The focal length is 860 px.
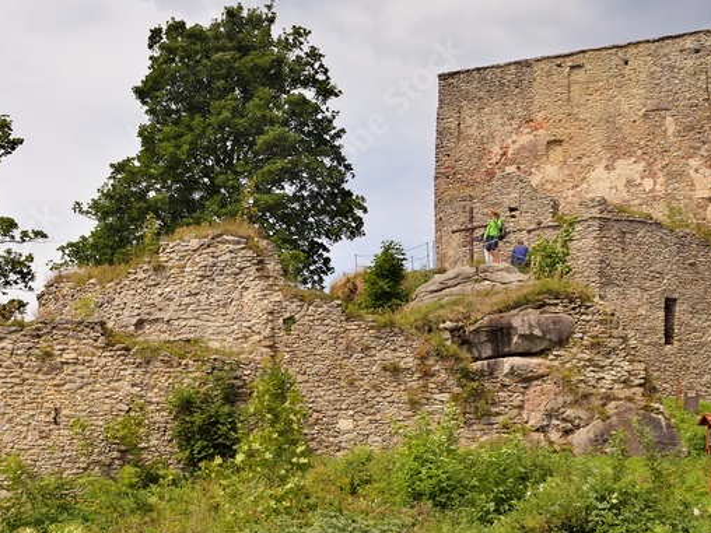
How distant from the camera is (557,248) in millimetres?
23089

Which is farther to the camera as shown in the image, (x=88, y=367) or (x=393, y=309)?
(x=393, y=309)

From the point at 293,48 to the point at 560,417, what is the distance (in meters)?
19.3

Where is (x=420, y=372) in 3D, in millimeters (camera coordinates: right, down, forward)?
(1110, 1844, 14849)

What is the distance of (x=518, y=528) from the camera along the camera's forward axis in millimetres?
9896

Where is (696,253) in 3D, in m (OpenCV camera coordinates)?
(9.99, -0.31, 26.38)

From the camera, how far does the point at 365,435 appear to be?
47.7ft

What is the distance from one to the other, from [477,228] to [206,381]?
16.9m

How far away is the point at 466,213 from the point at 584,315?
614 inches

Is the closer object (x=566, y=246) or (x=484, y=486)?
(x=484, y=486)

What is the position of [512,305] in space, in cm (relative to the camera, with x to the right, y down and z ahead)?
(273, 71, 1530)

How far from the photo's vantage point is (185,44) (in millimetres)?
28117

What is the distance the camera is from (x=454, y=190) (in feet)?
106

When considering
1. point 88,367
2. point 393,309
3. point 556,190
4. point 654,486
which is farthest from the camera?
point 556,190

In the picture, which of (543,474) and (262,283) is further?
(262,283)

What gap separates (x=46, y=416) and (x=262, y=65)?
17.3m

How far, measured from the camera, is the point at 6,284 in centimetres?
2488

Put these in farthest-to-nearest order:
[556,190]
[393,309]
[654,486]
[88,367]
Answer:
[556,190] > [393,309] > [88,367] > [654,486]

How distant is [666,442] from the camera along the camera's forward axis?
1355 cm

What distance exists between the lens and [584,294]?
15351 millimetres

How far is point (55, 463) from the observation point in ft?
43.2

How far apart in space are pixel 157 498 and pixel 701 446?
868 cm

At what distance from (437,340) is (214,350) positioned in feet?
12.9
